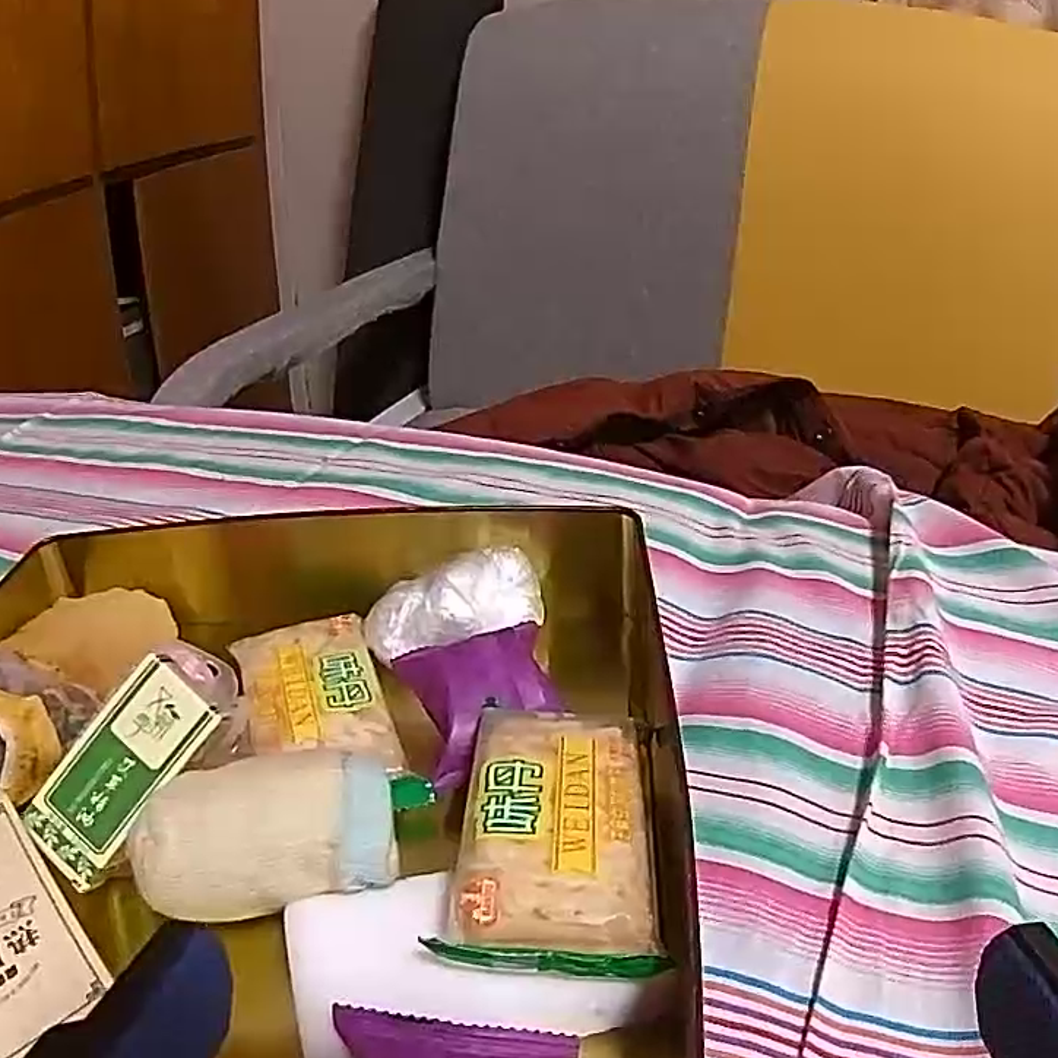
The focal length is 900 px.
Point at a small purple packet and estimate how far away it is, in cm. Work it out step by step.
Location: (487, 671)
Edges: (434, 719), (549, 678)
Apparent span = sqrt((549 - 434)^2 + (719 - 678)^2) = 122 px
Real span ≈ 4.1 cm
Depth = focal length * real span / apparent span = 900 * 4.1 / 122 = 30.2 cm
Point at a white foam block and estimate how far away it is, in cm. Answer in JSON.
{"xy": [357, 949], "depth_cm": 21.8}
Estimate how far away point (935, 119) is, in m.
0.771
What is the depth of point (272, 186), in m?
1.339
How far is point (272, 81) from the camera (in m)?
1.220
